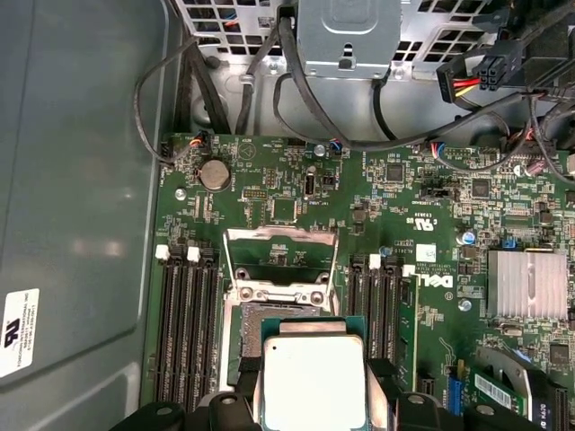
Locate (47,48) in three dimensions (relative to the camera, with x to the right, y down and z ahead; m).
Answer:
(-0.094, -0.067, 0.138)

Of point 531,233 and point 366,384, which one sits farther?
point 531,233

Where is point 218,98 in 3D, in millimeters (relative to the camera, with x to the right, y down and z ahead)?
(-51, -90, 261)

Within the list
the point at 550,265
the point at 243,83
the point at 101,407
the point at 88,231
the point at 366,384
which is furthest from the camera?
the point at 243,83

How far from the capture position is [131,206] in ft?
0.714

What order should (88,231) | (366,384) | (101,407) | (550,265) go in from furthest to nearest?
(550,265), (101,407), (88,231), (366,384)

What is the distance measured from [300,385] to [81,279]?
114 mm

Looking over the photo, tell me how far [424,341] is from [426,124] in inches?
6.02

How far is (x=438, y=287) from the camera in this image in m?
0.235

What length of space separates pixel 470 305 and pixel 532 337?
0.046 m

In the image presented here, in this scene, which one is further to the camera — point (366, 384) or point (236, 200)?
point (236, 200)

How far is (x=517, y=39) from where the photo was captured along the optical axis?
0.525 ft

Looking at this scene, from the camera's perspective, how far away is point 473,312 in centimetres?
23.2

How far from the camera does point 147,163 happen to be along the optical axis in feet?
0.772

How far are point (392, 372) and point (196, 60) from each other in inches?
9.41

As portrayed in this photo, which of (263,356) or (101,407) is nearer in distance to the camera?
(263,356)

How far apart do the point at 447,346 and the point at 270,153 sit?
17.4cm

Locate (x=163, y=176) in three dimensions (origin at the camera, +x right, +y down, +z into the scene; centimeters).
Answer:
(-8.8, -3.1, 24.9)

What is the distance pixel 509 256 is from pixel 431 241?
48 millimetres

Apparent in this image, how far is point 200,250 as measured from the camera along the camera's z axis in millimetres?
236

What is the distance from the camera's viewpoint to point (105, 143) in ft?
0.604

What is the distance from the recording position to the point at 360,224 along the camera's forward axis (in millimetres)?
240

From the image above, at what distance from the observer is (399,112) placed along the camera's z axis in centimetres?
26.0
